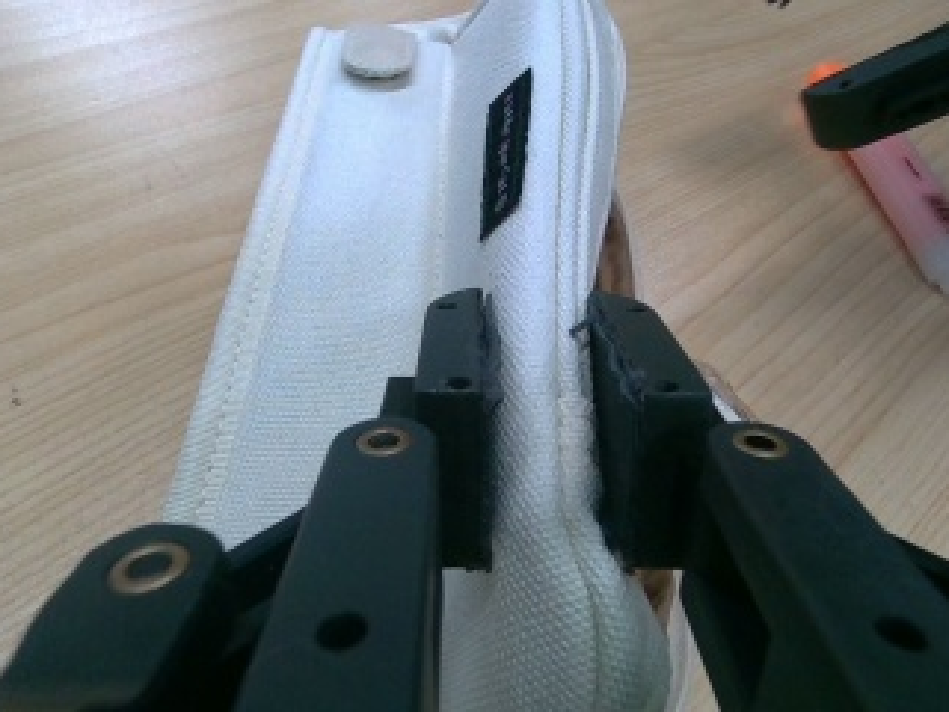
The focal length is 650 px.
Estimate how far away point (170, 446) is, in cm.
16.4
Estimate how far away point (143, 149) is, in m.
0.214
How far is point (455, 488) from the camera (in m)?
0.086
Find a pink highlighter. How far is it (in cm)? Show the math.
Pixel: (923, 215)
Endpoints: (899, 233), (947, 198)
Size in the image = √((947 − 899)² + (233 − 198)²) = 59 px
Actual size ≈ 2.2 cm
Distance = focal length × actual size / size in the image = 650 × 2.2 / 59 = 24.2 cm
